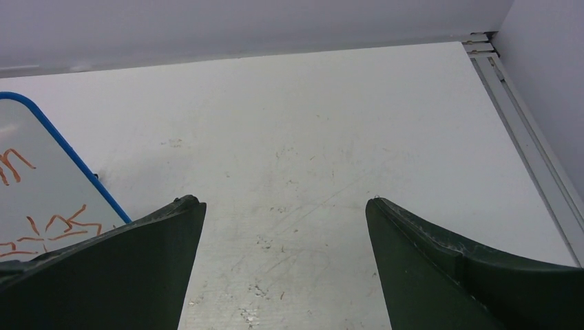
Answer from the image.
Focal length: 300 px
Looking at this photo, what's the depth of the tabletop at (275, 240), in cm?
roughly 37.8 cm

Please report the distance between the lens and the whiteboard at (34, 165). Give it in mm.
roughly 287 mm

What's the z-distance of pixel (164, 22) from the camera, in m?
roughly 0.575 m

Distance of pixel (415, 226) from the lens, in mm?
roughly 97 mm

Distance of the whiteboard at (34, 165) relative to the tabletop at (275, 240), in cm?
roughly 26.6 cm

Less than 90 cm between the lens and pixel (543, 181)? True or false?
true

